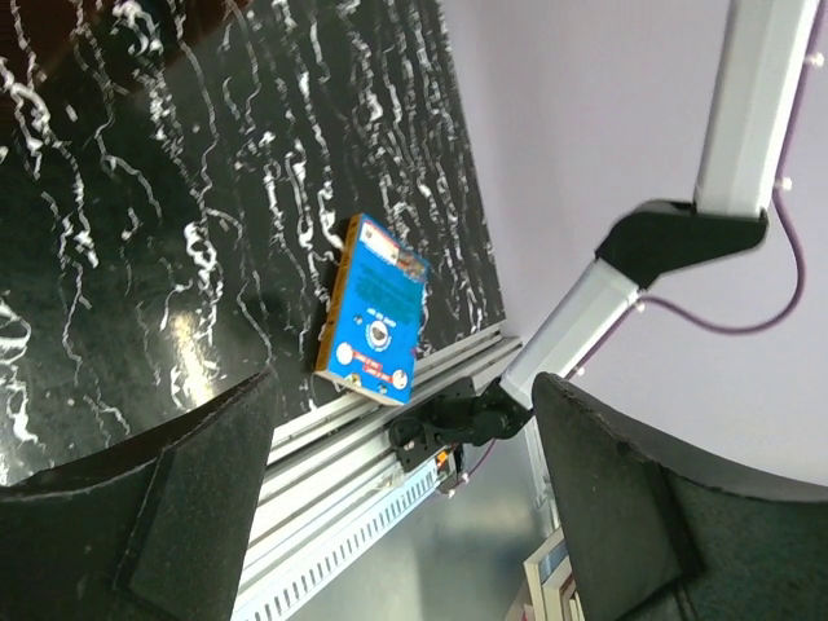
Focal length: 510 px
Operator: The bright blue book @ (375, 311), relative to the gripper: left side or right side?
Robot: left
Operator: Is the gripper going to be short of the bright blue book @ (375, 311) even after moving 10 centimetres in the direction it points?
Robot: yes
